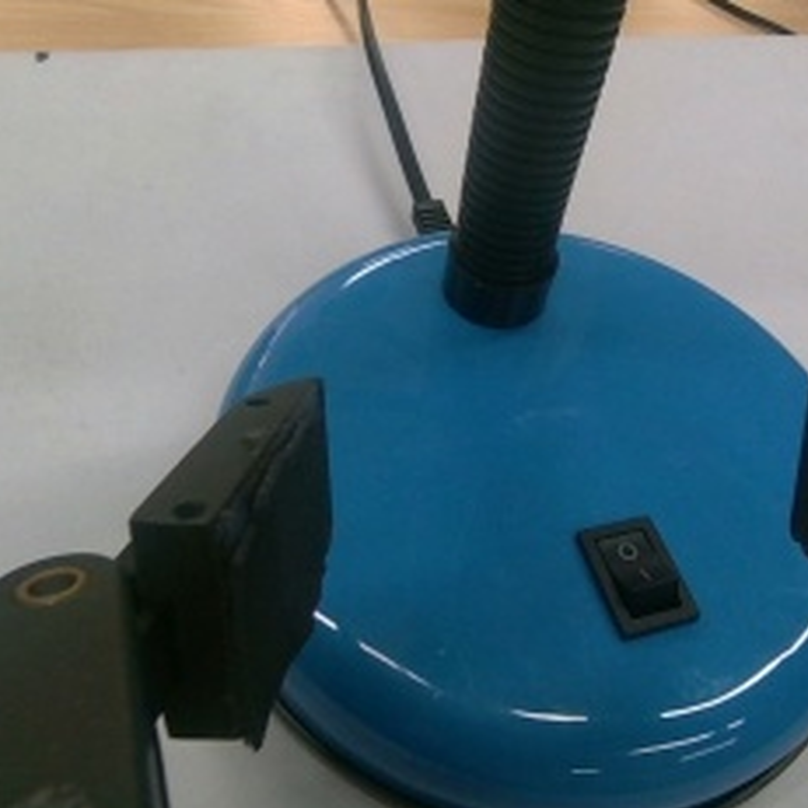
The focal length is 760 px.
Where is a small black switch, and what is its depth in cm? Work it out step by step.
Position in the image: (631, 568)
Edges: (613, 525), (662, 627)
Span in the image = √((662 − 613)² + (627 − 525)²) = 113 px
Actual span ≈ 1.9 cm
Distance from the camera = focal length × actual span / span in the image = 760 × 1.9 / 113 = 12.8 cm
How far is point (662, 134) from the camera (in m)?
0.275
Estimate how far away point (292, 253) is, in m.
0.208
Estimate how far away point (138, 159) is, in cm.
22.5
